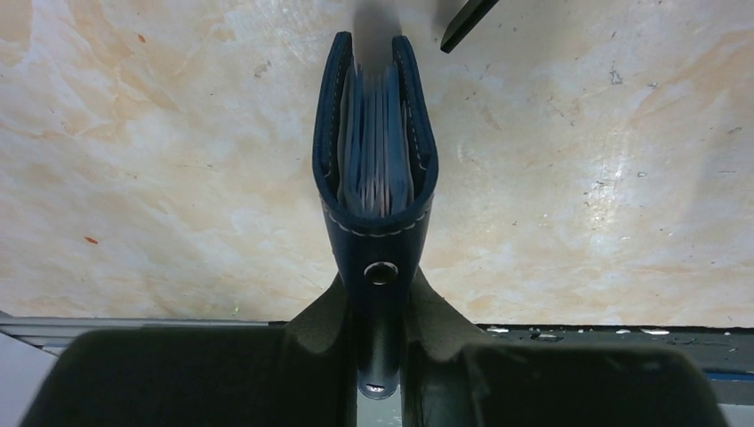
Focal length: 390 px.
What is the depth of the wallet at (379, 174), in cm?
7.6
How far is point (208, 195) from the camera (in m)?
0.190
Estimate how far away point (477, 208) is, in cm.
17.1
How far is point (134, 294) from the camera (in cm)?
30.5
